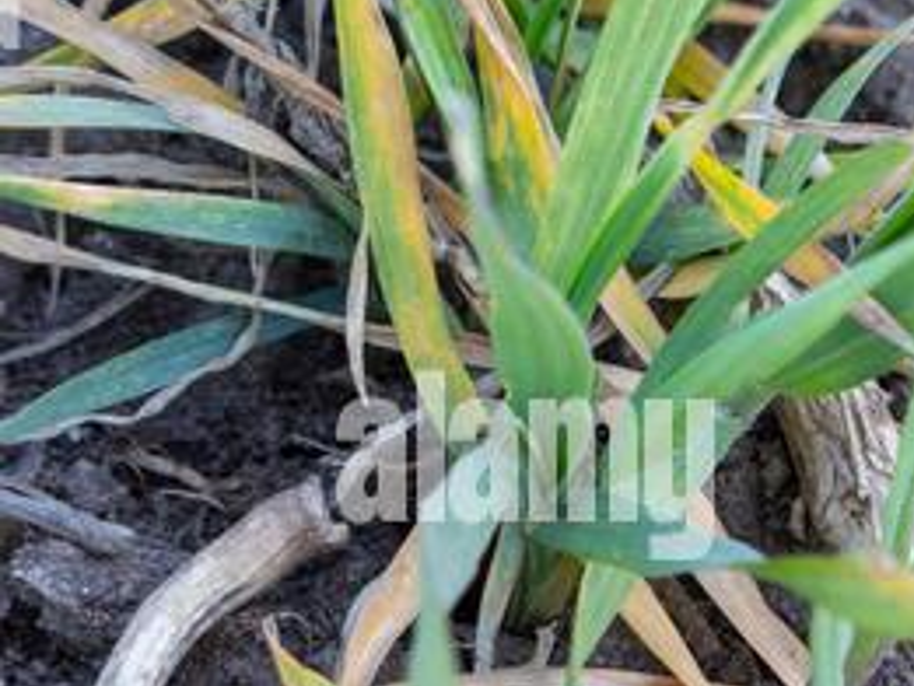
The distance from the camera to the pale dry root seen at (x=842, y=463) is 46 centimetres.
